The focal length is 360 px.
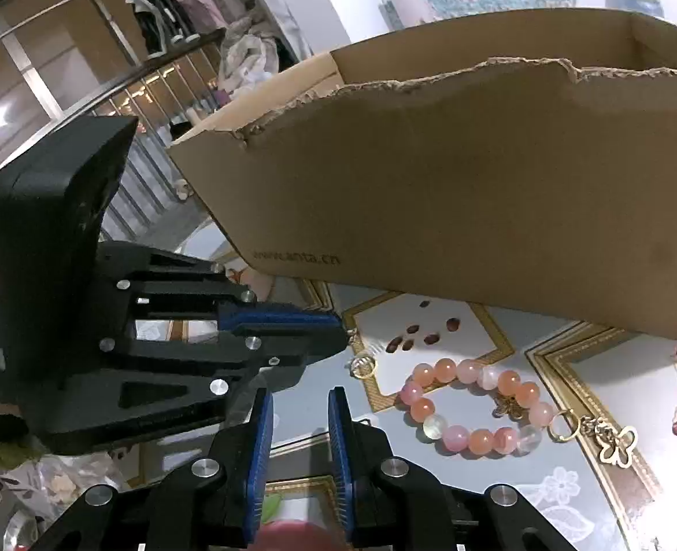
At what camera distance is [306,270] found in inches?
8.76

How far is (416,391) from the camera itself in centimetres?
13.5

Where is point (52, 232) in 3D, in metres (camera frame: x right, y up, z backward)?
(-0.070, 0.013, -0.067)

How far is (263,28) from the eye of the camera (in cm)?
176.7

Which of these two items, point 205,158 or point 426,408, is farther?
point 205,158

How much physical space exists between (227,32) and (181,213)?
1.298 metres

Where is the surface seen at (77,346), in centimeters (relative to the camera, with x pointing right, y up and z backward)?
(-10.3, -2.6, -11.1)

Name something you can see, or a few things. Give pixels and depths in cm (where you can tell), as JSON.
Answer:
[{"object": "cardboard box", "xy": [497, 188], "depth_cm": 11.3}, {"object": "gold butterfly charm", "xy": [616, 445]}, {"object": "fruit-patterned tabletop", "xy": [584, 518]}]

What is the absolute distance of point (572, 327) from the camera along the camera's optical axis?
0.433 ft

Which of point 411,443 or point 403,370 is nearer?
point 411,443

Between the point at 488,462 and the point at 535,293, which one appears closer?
the point at 488,462

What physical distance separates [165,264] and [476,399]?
0.167 m

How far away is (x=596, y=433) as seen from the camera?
96mm

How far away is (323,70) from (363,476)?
33.8 centimetres

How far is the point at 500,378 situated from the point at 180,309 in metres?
0.150

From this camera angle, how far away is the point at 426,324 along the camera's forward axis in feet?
0.546

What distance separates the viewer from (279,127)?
14.1cm

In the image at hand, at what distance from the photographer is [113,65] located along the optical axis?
197.9 cm
